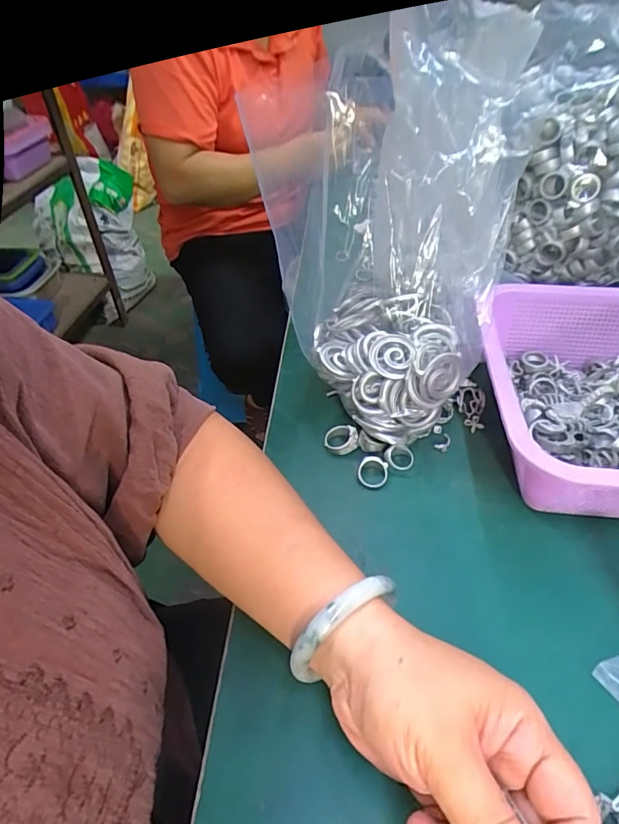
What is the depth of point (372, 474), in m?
0.361
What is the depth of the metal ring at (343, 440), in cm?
38.7
